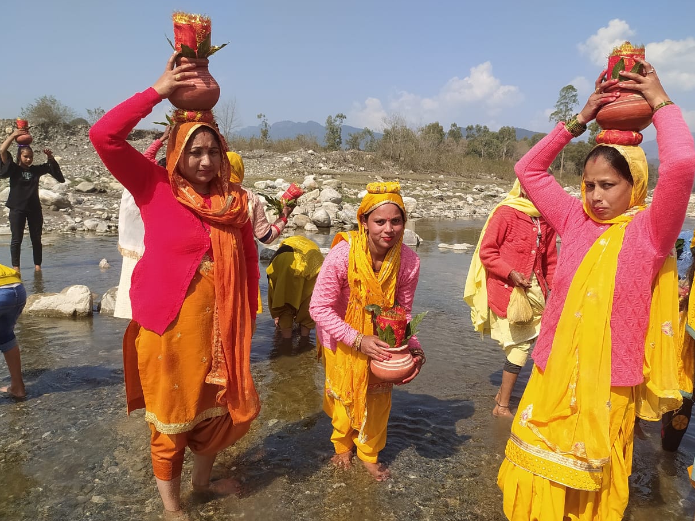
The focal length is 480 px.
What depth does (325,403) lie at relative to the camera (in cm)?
333

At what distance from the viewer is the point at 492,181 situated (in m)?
34.3

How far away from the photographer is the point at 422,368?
5.26 m

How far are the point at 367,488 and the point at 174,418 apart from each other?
1429 mm

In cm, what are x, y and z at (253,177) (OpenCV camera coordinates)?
(-421, -371, 2179)

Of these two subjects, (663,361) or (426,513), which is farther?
(426,513)

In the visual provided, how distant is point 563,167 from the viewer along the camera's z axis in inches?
1724

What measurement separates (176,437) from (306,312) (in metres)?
3.34

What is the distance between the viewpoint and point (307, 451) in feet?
11.8

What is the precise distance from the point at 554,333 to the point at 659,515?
178 centimetres

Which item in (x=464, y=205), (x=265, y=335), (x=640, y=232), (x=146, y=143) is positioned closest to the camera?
(x=640, y=232)

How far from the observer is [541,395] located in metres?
2.18

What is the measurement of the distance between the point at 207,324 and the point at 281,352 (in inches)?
122

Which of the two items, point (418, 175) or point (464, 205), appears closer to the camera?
point (464, 205)

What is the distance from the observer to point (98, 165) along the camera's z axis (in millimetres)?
23343

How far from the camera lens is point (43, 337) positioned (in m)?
5.50

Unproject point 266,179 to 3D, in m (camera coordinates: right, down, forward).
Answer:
(-3.64, -3.66, 21.74)

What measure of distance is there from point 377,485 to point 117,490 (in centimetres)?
165

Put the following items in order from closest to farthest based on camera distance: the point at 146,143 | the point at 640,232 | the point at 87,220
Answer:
the point at 640,232 → the point at 87,220 → the point at 146,143

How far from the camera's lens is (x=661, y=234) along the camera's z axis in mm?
1940

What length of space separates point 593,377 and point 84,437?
3.49m

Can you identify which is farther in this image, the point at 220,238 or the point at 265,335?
the point at 265,335

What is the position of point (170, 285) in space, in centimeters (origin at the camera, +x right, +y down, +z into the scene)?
(-88, 13, 240)
